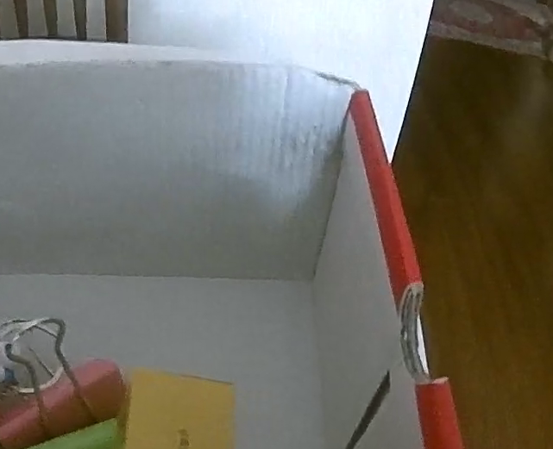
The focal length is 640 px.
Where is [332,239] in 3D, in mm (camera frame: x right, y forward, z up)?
(23, 261, -6)

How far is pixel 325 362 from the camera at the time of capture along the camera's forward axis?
255 millimetres

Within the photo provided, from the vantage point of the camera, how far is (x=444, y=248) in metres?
1.465

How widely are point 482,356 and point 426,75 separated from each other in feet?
3.491

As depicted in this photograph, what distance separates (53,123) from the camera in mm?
231

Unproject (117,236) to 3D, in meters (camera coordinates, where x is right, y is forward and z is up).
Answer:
(-0.068, 0.272, -0.005)

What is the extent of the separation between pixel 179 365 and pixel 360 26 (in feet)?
3.323

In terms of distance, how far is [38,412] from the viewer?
0.667 feet

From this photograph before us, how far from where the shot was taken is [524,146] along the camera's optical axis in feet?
6.046

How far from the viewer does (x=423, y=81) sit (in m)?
1.994

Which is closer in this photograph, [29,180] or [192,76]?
[192,76]

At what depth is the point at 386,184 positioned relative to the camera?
0.193 metres

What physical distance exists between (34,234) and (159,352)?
0.075m

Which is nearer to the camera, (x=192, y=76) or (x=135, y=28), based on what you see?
(x=192, y=76)

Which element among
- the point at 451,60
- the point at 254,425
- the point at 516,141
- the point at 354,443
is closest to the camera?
the point at 354,443

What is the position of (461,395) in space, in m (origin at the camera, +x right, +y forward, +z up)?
(0.369, 1.190, -0.313)

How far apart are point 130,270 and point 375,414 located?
0.144 meters

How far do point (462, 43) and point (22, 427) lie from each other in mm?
2338

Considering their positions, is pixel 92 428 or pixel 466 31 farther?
pixel 466 31

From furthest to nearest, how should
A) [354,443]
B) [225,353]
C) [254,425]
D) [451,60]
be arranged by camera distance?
1. [451,60]
2. [225,353]
3. [254,425]
4. [354,443]

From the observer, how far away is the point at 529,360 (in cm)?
128.0

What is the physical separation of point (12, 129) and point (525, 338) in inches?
51.01

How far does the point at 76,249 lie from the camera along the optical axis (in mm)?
274
